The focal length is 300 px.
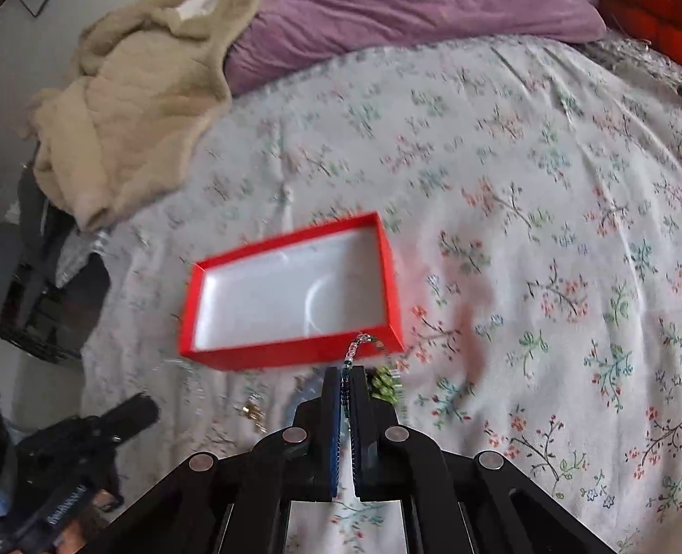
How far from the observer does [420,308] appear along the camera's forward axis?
23.5 cm

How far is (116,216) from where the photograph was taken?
1.777 feet

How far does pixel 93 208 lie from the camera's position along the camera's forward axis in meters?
0.499

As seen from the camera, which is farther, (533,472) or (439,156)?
(439,156)

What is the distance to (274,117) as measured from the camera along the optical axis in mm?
387

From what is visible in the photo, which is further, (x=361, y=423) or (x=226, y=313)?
(x=226, y=313)

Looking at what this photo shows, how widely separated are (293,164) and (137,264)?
358 mm

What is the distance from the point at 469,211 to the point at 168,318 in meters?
0.359

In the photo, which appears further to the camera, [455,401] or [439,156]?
[439,156]

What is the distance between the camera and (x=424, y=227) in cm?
26.3

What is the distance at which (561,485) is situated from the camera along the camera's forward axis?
124 mm

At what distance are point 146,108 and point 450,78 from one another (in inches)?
23.45

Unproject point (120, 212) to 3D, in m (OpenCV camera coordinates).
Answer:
(-0.486, -0.152, 0.529)

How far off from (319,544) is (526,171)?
1.211 ft

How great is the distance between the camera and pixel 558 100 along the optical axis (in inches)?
9.58

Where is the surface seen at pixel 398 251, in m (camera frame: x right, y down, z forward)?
(0.051, -0.023, 0.264)

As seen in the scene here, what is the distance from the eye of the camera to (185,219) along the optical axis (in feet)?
1.423
